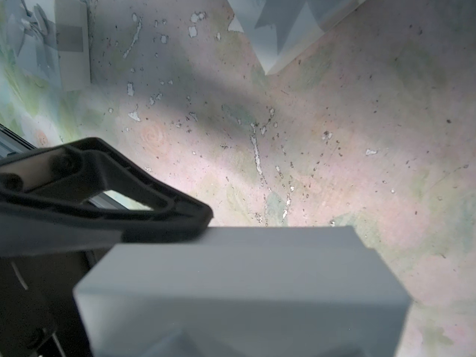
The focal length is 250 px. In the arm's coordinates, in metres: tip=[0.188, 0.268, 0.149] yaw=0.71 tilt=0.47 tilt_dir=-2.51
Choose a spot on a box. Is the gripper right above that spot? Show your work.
Box: at (50, 47)
Going straight down, the gripper lands at: (314, 192)
Offset right in the picture ≈ -0.244 m
Offset up in the picture ≈ 0.101 m
Picture right, in the arm's axes = (cos(yaw), sin(yaw)) = (cos(0.71), sin(0.71)) = (0.758, 0.652)
Picture up, in the arm's axes = (-sin(yaw), cos(yaw)) = (-0.652, 0.758)
Move = offset right × picture right + offset up × picture up = -0.244 × (0.758, 0.652) + 0.101 × (-0.652, 0.758) = (-0.251, -0.083) m
Target = tip + move = (0.188, 0.268) + (-0.251, -0.083) = (-0.063, 0.185) m
Distance to move = √((-0.251)² + (-0.083)²) = 0.264 m
Lined up (within 0.02 m)? 0.264 ≥ 0.02, so no
